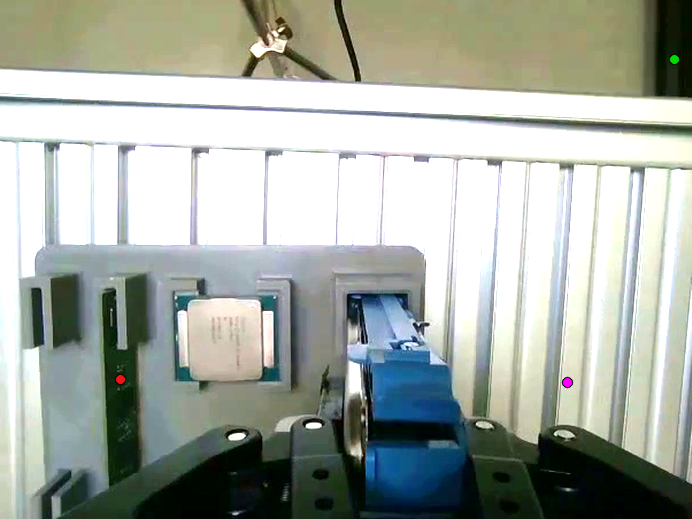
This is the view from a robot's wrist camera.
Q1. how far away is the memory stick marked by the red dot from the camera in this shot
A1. 0.230 m.

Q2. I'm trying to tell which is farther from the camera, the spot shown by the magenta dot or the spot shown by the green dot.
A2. The spot shown by the green dot.

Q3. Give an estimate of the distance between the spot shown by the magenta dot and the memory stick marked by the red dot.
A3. 0.242 m.

